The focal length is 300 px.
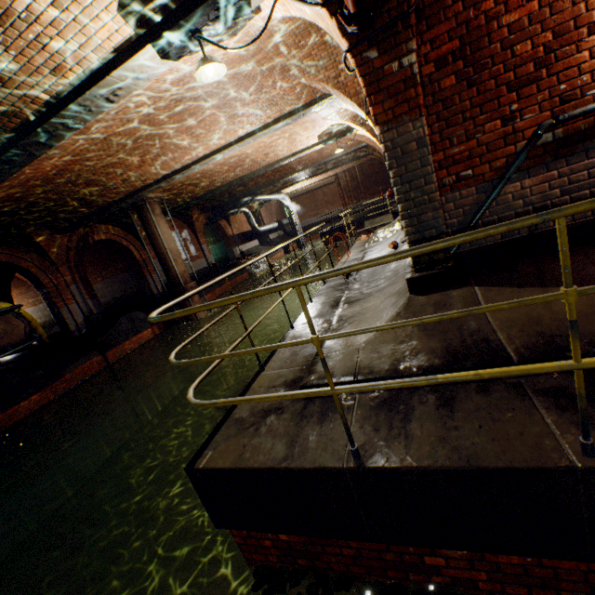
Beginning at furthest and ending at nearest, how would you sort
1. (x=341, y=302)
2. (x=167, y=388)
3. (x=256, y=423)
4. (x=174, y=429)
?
(x=167, y=388)
(x=174, y=429)
(x=341, y=302)
(x=256, y=423)

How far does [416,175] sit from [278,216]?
117 ft

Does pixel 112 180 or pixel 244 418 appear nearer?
pixel 244 418

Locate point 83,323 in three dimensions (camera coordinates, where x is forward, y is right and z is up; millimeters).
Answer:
(13398, -9651, -1151)

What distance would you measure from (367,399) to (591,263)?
8.18ft

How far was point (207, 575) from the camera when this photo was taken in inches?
274

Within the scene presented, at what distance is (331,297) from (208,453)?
3.94 meters

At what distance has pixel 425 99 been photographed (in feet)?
10.1

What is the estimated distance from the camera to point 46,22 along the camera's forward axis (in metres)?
3.36

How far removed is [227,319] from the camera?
1952cm

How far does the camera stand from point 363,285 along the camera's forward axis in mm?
5531

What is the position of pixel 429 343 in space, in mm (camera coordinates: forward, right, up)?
(2863, 1266, -443)

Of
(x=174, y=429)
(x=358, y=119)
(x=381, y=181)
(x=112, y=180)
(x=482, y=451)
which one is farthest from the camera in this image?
(x=381, y=181)

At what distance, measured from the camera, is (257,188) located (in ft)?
63.5

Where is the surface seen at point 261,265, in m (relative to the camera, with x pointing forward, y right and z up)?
(25.56, -3.08, 2.76)

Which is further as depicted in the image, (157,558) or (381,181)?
(381,181)

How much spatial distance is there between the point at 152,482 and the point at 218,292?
1128cm

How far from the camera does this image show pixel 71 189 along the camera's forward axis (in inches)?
358

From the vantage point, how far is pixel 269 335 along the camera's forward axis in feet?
67.9

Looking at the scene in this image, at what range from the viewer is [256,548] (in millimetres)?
2746

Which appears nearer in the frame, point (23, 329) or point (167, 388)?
point (23, 329)

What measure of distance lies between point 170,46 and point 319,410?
4891mm

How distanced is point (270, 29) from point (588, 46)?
446cm
